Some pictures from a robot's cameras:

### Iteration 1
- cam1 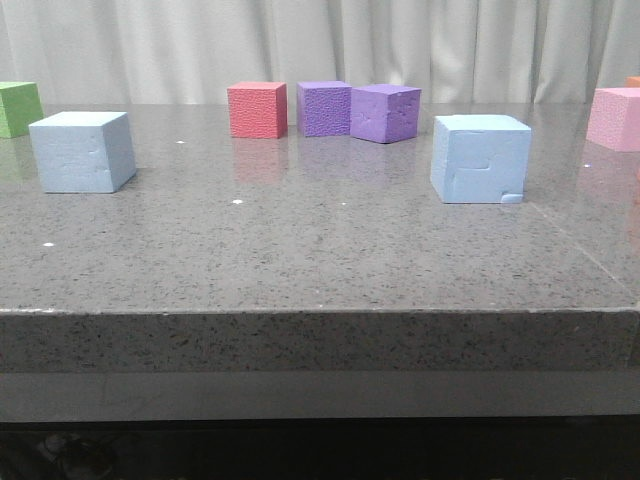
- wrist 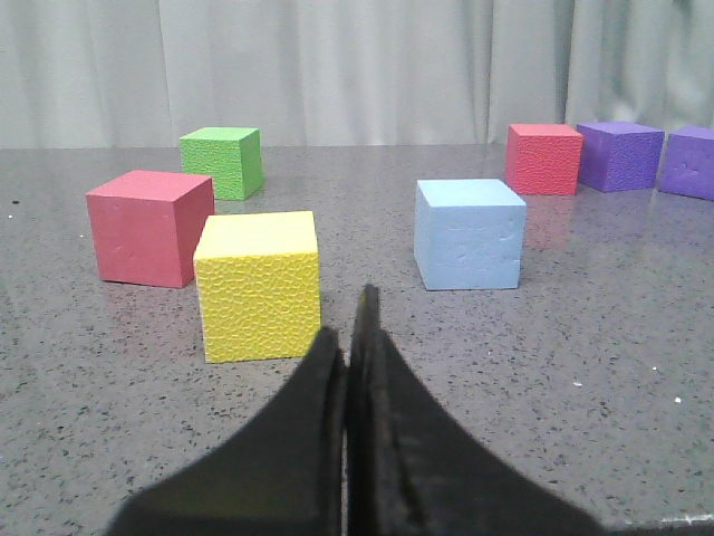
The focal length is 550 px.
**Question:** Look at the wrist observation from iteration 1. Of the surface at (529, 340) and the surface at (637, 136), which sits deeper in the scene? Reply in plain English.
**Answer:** Of the pair the surface at (529, 340) and the surface at (637, 136), the one farther out is the surface at (637, 136).


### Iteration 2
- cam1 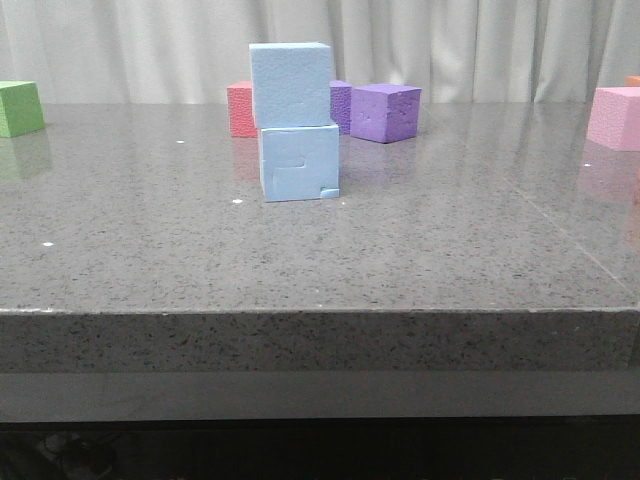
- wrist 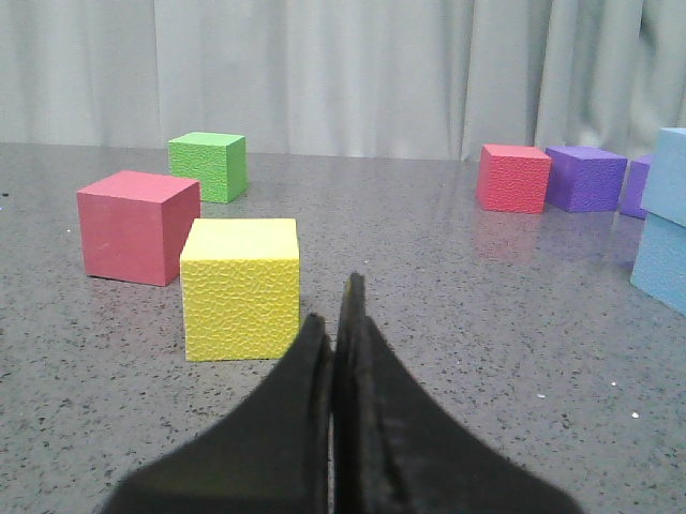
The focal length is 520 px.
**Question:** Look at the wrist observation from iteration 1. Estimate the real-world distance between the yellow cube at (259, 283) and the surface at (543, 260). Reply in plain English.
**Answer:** The yellow cube at (259, 283) and the surface at (543, 260) are 22.9 cm apart.

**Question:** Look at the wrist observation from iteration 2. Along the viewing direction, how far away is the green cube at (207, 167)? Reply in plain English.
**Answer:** The depth at the green cube at (207, 167) is 53.0 cm.

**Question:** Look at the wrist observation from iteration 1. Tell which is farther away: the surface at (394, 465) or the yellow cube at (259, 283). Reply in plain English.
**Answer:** Of the surface at (394, 465) and the yellow cube at (259, 283), the camera is farther from the yellow cube at (259, 283).

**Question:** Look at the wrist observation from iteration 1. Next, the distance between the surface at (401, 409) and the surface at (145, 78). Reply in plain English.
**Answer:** Measured point to point, the surface at (401, 409) and the surface at (145, 78) are 75.7 cm apart.

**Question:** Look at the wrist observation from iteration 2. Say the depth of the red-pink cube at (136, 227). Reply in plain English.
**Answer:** Judging by eye, the red-pink cube at (136, 227) is 34.9 cm from the camera.

